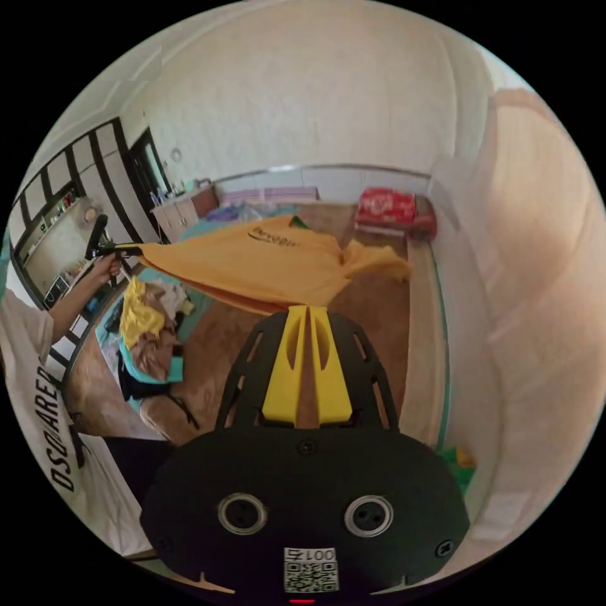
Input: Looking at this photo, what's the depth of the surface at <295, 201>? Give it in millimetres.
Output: About 1666 millimetres from the camera.
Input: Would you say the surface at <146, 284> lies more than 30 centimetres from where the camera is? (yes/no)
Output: yes
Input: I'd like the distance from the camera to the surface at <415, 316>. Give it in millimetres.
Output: The camera is 683 millimetres from the surface at <415, 316>.
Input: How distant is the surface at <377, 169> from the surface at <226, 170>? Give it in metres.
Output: About 1.699 metres.
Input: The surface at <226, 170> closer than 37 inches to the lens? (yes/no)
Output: no
